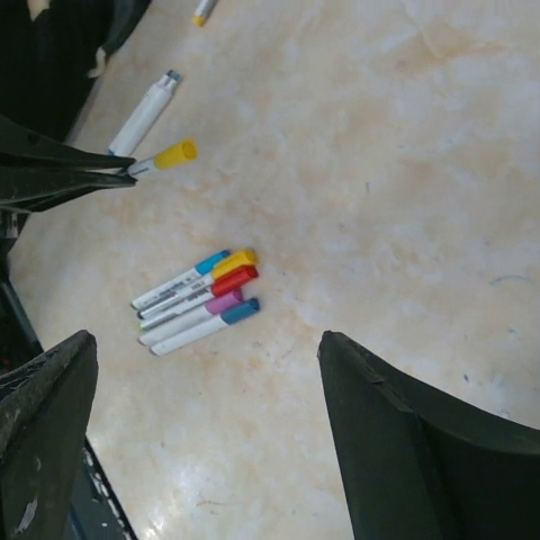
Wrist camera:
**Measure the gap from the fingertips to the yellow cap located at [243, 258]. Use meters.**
That's about 0.227 meters.

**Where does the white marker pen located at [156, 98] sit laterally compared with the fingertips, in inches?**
Approximately 2.4 inches to the left.

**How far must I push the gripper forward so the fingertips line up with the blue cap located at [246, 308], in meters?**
0.136 meters along the approach axis.

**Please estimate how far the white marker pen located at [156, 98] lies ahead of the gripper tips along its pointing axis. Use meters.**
That'd be 0.351 meters.

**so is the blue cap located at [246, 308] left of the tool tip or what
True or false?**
False.

